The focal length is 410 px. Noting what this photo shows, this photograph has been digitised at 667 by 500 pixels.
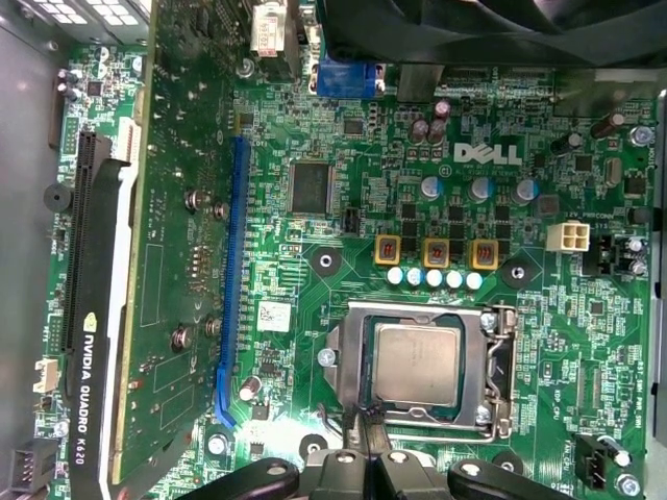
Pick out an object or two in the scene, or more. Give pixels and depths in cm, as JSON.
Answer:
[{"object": "cpu", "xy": [416, 366], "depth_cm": 15.7}, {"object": "motherboard", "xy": [491, 145], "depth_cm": 16.3}, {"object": "board", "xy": [500, 125], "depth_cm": 16.3}]

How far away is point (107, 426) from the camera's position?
0.098 m

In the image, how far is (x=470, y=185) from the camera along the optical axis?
158 millimetres

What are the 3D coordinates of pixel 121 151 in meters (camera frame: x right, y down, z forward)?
(-0.087, -0.043, 0.169)

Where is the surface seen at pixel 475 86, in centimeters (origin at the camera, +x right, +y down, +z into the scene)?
(5.8, -6.8, 16.5)

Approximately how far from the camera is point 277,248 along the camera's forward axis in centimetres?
16.9

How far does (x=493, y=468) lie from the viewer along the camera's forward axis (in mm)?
94

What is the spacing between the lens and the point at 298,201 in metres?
0.168

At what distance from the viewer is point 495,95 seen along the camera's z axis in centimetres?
16.4

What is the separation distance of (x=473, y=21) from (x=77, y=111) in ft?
0.539

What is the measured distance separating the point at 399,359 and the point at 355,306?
2.6 cm

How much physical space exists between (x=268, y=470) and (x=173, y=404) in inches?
1.82

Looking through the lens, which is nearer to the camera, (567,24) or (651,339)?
(567,24)

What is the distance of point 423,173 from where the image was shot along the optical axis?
0.542 ft

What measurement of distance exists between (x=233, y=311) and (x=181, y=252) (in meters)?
0.049

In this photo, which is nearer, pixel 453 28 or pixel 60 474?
pixel 453 28

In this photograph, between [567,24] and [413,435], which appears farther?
[413,435]

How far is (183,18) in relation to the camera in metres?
0.113
